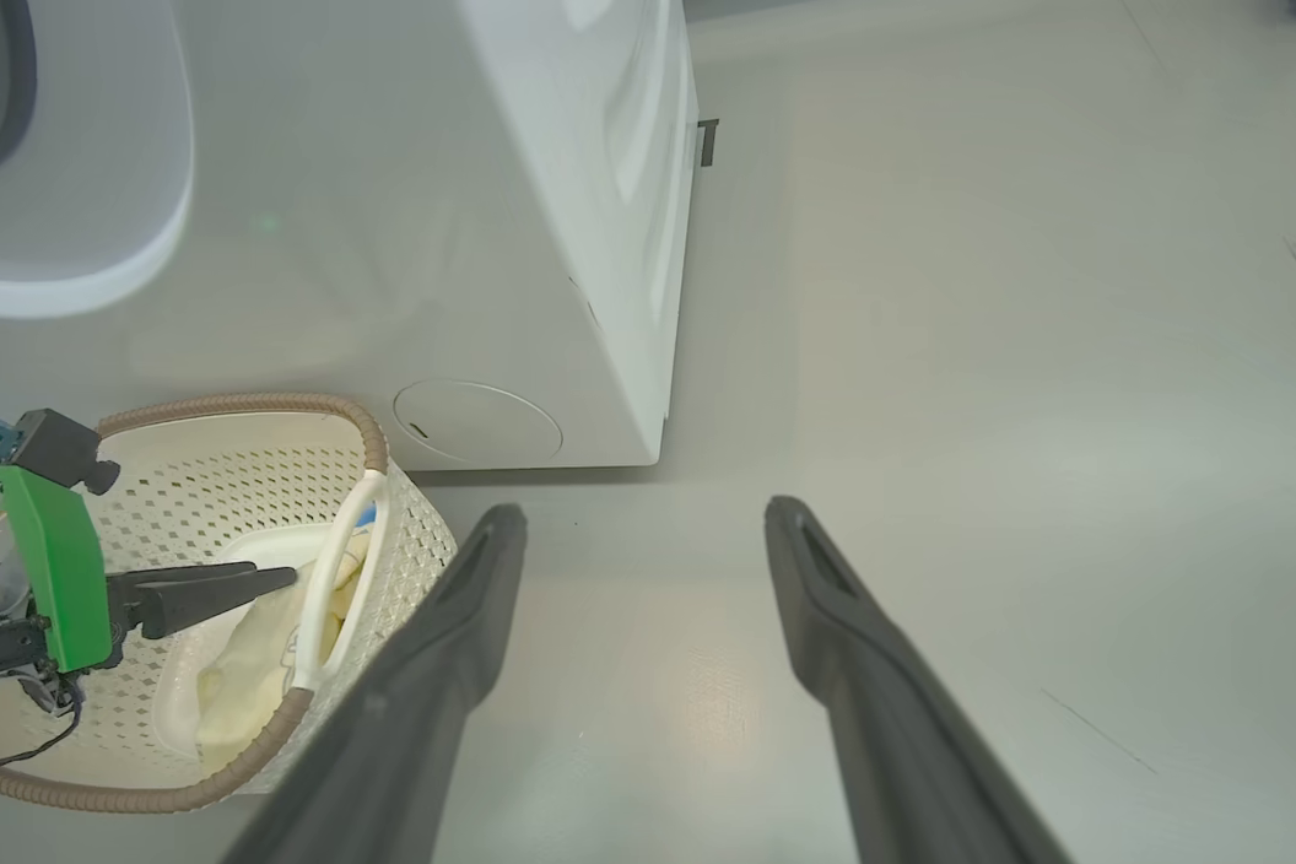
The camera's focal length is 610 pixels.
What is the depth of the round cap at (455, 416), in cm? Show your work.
Actual size ≈ 10.4 cm
Opposite edges: (397, 396), (556, 451)
Size in the image = sqrt((556 - 397)^2 + (451 - 396)^2) = 168 px
Distance from the camera = focal length * actual size / size in the image = 610 * 10.4 / 168 = 37.8 cm
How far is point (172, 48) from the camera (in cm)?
19.3
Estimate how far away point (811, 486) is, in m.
0.402
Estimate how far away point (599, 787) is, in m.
0.343
